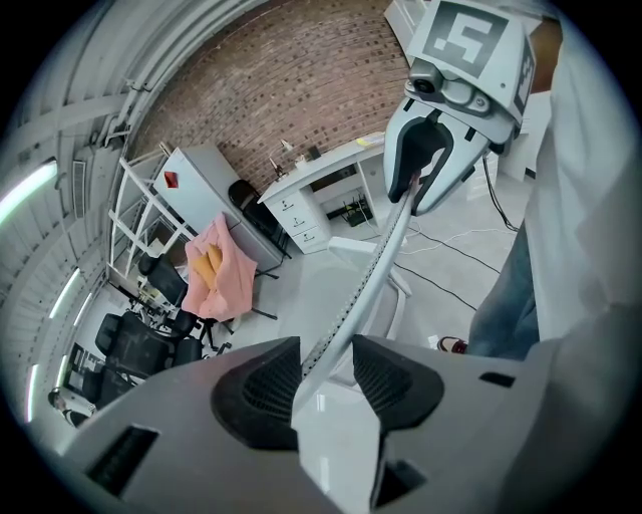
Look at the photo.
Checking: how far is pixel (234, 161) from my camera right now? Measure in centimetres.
132.9cm
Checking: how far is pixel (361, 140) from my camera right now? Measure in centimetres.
91.2cm
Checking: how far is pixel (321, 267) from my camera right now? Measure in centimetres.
139.3cm
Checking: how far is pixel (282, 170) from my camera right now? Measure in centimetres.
130.8cm
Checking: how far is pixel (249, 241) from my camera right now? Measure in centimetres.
138.0cm
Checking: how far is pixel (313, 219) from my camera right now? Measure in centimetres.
132.0cm
